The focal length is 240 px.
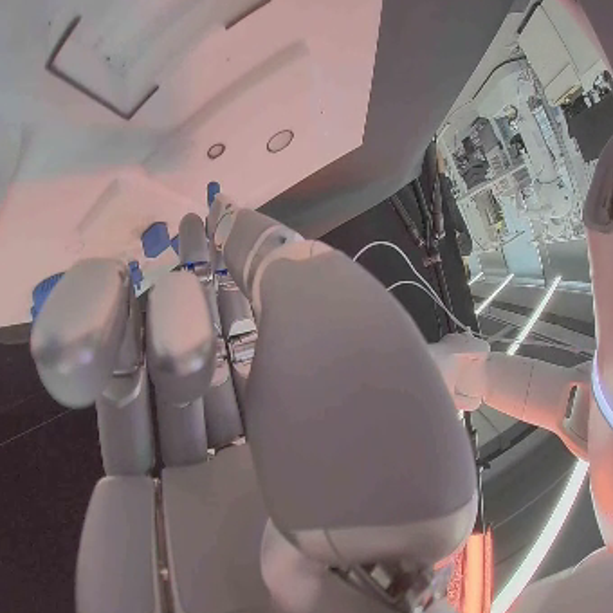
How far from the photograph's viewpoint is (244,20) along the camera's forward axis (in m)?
0.07

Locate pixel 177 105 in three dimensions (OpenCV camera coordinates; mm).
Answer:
(-63, -80, 94)

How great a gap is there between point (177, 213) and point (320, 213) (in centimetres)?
31.0

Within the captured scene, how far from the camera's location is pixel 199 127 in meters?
0.11

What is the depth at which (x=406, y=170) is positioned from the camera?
0.46 metres

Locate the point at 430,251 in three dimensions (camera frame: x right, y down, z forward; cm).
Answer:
(36.7, -12.6, 66.6)

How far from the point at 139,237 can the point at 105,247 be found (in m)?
0.03

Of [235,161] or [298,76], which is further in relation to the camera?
[235,161]

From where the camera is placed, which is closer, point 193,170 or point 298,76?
point 298,76

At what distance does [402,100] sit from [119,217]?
266 millimetres

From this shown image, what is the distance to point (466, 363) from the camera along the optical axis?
1.312ft

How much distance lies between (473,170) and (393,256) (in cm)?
315.8

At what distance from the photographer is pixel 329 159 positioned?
0.25 m

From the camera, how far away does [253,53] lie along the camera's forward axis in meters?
0.09

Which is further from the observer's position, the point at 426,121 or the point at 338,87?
the point at 426,121

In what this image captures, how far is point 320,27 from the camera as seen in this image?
0.306ft

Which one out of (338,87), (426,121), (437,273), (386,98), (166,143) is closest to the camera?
(166,143)

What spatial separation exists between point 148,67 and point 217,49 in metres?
0.04

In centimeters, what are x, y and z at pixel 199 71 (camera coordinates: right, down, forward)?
(-4.7, -8.5, 8.3)

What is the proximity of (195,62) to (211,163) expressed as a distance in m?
0.07

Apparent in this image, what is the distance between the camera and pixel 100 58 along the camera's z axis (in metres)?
0.04

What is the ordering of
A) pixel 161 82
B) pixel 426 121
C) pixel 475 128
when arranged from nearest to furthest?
1. pixel 161 82
2. pixel 426 121
3. pixel 475 128

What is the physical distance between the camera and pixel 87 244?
5.48 inches
